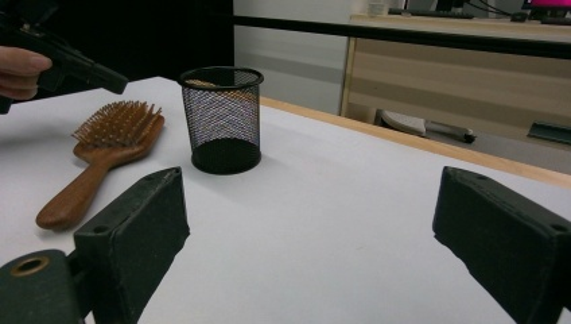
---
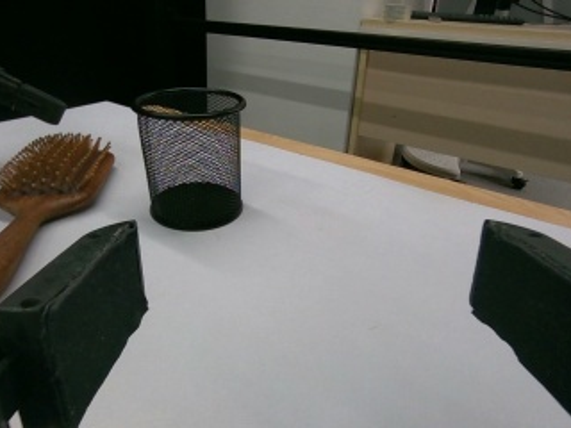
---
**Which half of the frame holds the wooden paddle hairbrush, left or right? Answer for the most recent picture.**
left

